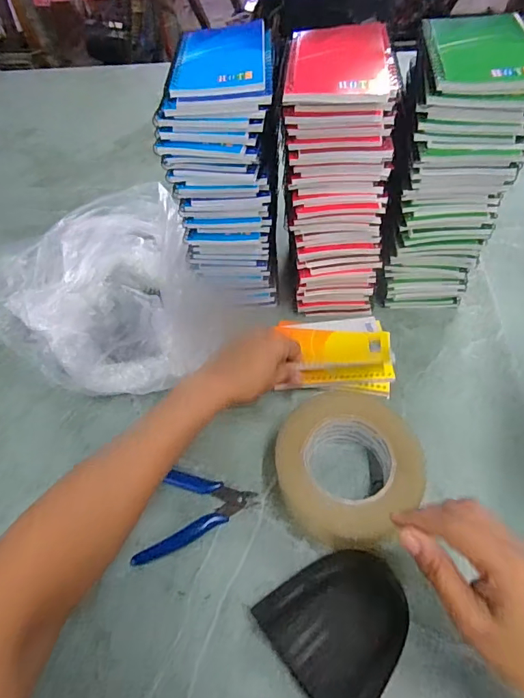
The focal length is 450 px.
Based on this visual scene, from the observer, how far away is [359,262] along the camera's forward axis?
0.497 metres

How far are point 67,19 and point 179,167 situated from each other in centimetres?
187.9

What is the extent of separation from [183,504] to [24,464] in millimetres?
182

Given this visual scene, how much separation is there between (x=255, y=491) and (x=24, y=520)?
21.7 centimetres

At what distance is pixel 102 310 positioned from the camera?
1.647 ft

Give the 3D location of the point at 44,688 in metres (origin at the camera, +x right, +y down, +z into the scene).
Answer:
(-0.174, 0.269, 0.382)

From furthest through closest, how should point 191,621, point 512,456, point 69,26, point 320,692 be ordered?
point 69,26, point 512,456, point 191,621, point 320,692

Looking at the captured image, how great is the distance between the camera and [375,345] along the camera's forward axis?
49.8 centimetres

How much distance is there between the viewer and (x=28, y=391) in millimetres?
524

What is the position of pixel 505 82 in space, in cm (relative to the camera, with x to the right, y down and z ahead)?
(18.7, -20.6, 33.3)

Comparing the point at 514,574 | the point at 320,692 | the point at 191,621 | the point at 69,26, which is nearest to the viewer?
the point at 514,574

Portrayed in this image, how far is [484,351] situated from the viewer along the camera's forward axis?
1.721 feet

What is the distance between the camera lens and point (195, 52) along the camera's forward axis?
15.23 inches

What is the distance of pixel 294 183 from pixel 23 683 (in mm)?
407

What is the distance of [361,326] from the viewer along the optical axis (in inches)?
20.44

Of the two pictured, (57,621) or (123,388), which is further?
(123,388)

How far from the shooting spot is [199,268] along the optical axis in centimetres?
53.7

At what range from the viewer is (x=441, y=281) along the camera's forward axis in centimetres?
52.9

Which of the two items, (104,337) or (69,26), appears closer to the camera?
(104,337)

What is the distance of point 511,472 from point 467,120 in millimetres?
322

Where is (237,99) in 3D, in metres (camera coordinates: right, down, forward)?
(-0.021, -0.212, 0.358)

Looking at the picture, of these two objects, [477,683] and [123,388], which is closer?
[477,683]

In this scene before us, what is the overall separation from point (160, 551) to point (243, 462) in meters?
0.111
